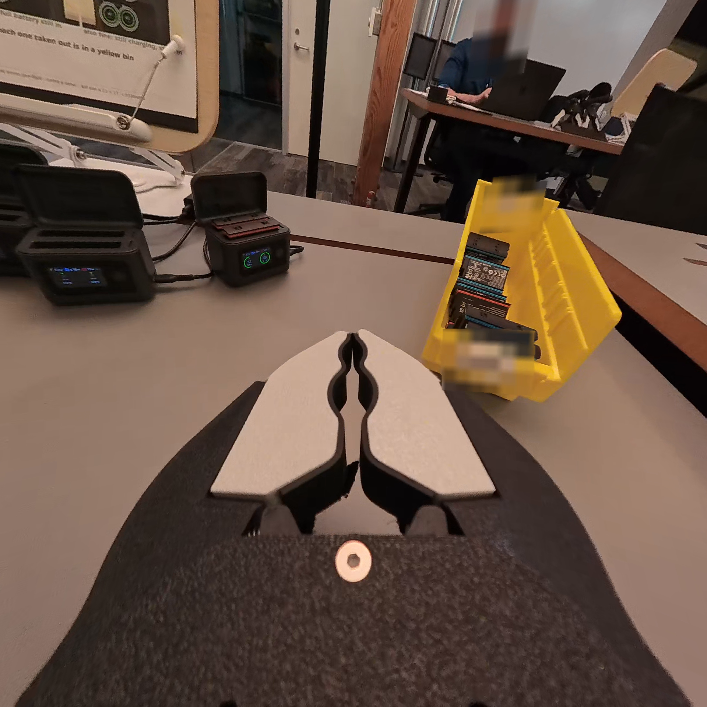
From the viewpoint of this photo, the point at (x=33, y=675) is 4.5 in away.
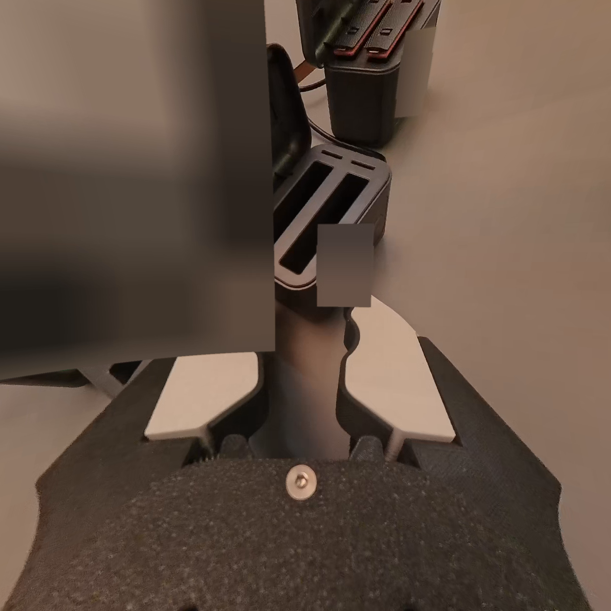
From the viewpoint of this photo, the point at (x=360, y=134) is 7.2 in away.
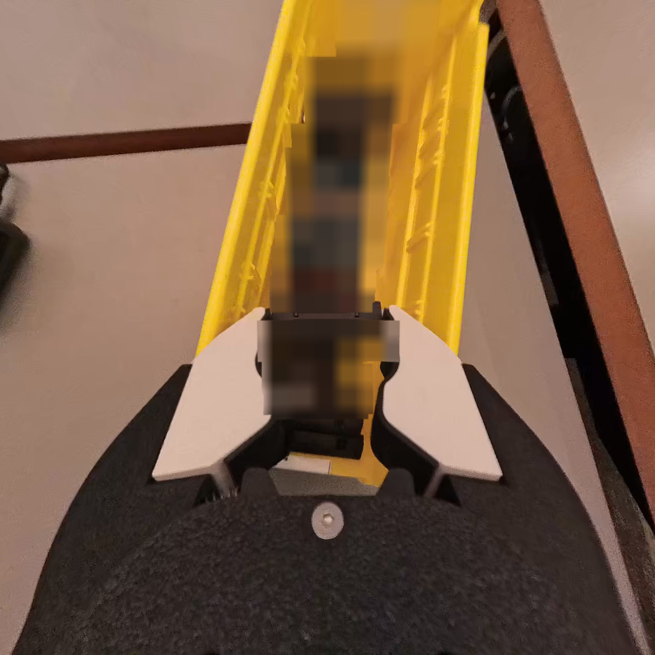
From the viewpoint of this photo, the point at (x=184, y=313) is 8.1 in away.
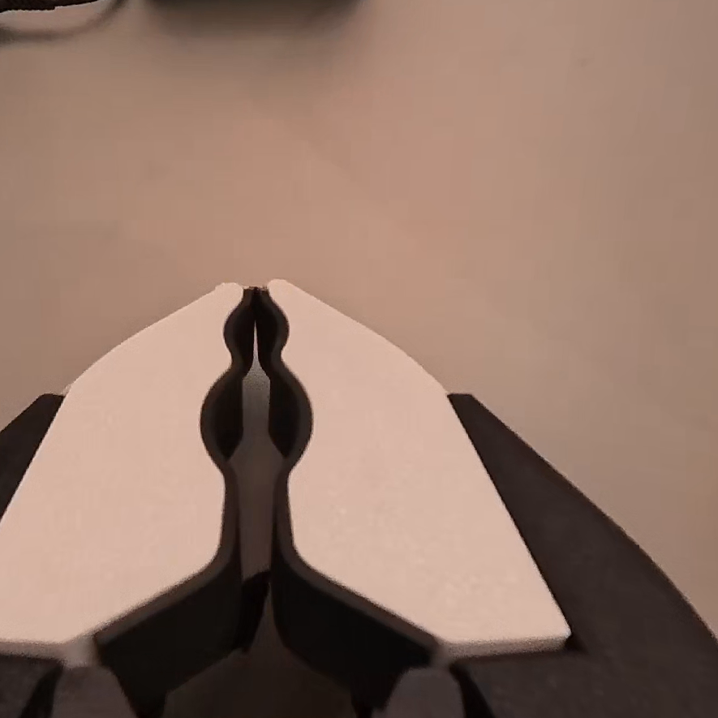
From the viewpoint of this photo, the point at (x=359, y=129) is 7.4 in away.
